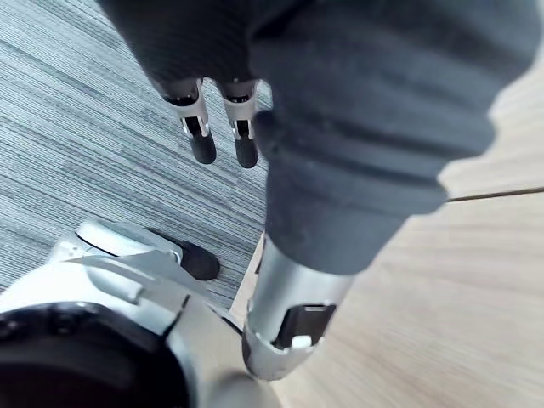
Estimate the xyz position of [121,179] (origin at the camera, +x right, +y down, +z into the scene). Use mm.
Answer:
(-338, -66, 548)

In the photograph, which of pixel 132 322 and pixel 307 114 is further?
pixel 132 322

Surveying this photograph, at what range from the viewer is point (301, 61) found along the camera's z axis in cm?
3.6

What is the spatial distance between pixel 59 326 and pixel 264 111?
103 mm

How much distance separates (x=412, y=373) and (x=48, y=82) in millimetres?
763

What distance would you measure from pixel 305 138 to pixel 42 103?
2.285 ft

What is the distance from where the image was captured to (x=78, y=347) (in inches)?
3.43

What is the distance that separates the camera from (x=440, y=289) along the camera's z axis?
24.1 cm

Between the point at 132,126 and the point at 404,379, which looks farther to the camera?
the point at 132,126

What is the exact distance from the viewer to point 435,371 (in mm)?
227

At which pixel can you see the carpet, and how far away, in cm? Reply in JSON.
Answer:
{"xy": [77, 127], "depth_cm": 52.6}

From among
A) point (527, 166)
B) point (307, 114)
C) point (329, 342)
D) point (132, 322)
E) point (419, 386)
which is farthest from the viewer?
point (329, 342)

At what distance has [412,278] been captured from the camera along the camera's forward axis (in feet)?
0.870

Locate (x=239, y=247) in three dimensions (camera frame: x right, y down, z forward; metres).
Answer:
(-0.102, 0.090, 0.633)

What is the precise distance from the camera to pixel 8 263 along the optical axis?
0.469 metres

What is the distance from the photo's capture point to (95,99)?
0.542m

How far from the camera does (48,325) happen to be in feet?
0.288

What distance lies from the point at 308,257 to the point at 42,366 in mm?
94
